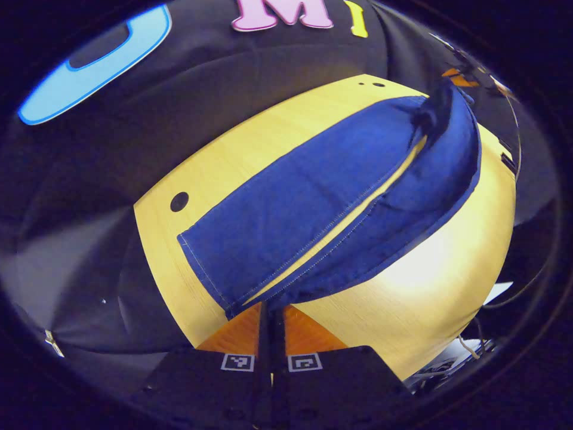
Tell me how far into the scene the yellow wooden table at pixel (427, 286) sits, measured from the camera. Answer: approx. 212 millimetres
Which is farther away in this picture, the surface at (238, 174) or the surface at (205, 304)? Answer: the surface at (238, 174)
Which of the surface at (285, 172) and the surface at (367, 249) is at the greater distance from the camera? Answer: the surface at (285, 172)
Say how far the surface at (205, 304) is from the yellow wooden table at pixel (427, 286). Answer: approx. 355 millimetres
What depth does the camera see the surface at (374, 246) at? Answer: approx. 259 millimetres
